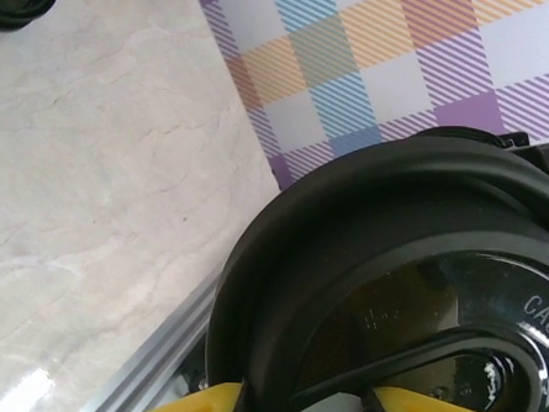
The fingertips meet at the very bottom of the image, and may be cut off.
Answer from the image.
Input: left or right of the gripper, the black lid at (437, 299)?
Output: Right!
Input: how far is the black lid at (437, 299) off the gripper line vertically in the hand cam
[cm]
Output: 2.2 cm up in the tool frame.
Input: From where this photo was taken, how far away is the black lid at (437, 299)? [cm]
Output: It's roughly 8.8 cm from the lens.
